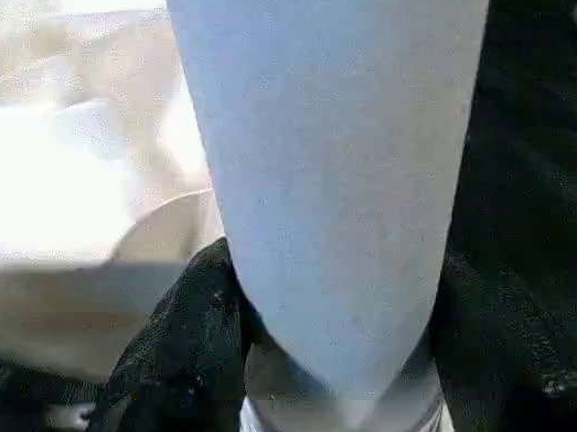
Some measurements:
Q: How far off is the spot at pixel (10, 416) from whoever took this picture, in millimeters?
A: 168 millimeters.
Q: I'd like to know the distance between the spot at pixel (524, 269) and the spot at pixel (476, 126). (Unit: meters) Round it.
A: 0.14 meters.
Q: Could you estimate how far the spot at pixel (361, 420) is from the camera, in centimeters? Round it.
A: 9 centimeters.
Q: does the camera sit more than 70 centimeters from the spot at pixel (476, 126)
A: No.
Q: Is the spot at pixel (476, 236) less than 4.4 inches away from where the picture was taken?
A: No.
